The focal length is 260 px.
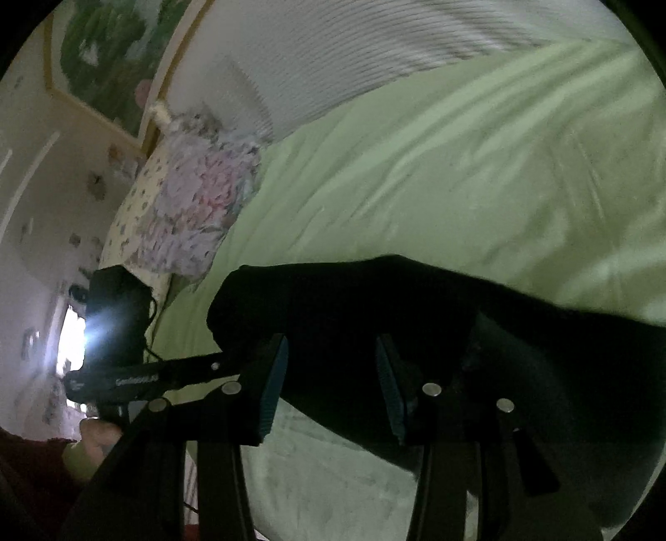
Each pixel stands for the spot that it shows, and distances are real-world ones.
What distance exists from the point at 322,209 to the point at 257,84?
1.034 ft

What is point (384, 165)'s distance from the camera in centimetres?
28.4

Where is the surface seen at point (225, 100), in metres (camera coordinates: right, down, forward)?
(-0.234, -0.382, 0.435)

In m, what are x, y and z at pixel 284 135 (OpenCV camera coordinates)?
(-0.104, -0.307, 0.507)

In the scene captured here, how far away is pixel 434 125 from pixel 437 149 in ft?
0.13

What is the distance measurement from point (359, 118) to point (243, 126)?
0.33m

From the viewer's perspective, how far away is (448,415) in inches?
2.48

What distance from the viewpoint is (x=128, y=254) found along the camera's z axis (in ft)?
1.68

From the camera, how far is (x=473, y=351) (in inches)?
5.50

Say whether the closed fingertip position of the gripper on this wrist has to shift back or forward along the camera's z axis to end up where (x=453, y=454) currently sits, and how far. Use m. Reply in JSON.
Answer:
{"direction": "back", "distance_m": 0.080}

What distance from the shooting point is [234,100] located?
17.14 inches

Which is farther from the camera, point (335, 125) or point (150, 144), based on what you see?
point (150, 144)

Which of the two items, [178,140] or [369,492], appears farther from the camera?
[178,140]

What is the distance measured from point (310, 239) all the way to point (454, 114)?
24.5 cm

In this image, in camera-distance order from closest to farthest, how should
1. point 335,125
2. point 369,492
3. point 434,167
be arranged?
point 369,492
point 434,167
point 335,125

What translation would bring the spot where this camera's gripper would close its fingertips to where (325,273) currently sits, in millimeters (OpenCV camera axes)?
(-7, -37, 113)

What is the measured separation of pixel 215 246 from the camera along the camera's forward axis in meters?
0.54

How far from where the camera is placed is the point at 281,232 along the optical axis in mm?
380

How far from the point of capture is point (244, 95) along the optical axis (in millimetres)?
417

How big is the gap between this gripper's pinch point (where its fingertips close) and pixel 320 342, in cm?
8.5

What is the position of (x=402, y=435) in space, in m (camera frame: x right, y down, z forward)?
(0.023, 0.053, 0.069)

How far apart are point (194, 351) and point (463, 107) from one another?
56.0 cm

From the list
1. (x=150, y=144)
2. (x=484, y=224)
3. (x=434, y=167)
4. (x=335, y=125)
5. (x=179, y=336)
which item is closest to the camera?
(x=484, y=224)

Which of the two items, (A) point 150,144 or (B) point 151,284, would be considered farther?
(A) point 150,144

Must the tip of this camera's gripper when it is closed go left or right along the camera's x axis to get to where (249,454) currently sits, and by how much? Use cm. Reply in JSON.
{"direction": "left", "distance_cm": 9.6}

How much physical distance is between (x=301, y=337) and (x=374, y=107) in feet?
1.10

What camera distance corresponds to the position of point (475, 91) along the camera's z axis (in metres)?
0.22
